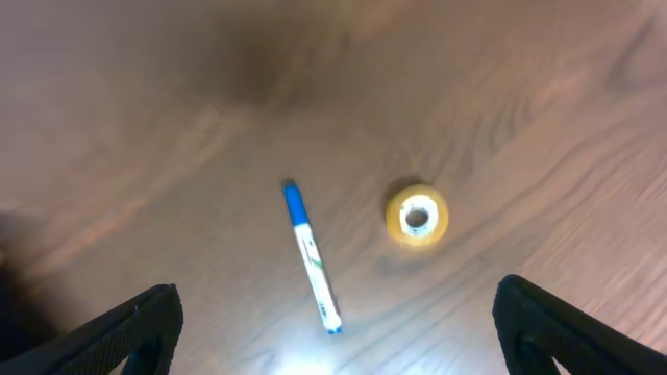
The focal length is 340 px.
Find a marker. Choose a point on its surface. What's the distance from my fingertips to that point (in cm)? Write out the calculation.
Where the fingertips would meet: pixel (329, 310), depth ≈ 9.5 cm
Marker: pixel (329, 314), depth ≈ 30.9 cm
Forward = object depth − fingertip depth = 30.9 − 9.5 = 21.4 cm
Right of the fingertips ≈ 0.0 cm
Down from the fingertips ≈ 8.2 cm
Total distance = √(forward² + right² + down²) = √(21.4² + 0.0² + 8.2²) = 22.9 cm
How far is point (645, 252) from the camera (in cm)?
33.2
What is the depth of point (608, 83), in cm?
35.0
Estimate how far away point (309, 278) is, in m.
0.317
